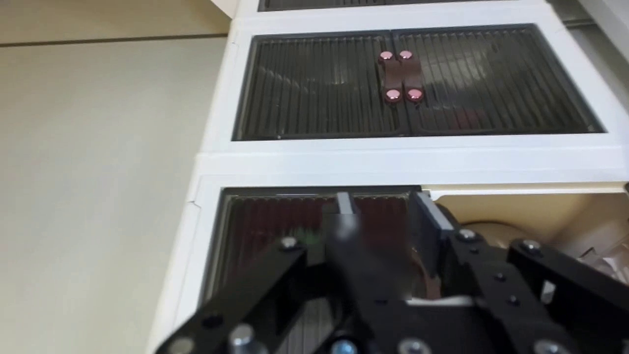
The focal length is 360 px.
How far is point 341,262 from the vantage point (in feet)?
0.360

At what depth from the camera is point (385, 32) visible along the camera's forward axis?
1.603 feet

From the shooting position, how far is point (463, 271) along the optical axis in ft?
0.367

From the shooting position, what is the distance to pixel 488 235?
39.8cm

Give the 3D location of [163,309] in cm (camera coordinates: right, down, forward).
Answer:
(-12.5, 10.9, 30.0)

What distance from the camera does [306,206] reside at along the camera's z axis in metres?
0.346

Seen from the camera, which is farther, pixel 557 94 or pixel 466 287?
pixel 557 94

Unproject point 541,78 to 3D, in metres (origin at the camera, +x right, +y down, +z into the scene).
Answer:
(0.264, -0.116, 0.421)

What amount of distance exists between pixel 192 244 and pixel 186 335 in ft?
0.865

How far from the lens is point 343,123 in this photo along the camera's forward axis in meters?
0.401

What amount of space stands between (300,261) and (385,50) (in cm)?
41.4

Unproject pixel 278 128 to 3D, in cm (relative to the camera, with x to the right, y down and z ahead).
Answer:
(-4.0, -5.6, 40.6)

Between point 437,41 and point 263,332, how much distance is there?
0.469 meters

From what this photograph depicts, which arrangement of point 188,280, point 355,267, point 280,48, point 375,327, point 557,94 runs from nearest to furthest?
point 375,327 → point 355,267 → point 188,280 → point 557,94 → point 280,48

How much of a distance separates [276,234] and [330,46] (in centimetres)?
28.2

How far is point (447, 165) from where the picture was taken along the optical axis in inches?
13.66

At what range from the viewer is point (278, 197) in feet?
1.160

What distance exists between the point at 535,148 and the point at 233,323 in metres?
0.358

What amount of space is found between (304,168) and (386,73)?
0.164m

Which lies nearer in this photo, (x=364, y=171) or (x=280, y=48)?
(x=364, y=171)

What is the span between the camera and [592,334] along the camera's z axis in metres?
0.101

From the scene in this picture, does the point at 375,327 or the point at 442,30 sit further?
the point at 442,30

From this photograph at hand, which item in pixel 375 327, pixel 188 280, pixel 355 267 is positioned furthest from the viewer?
pixel 188 280
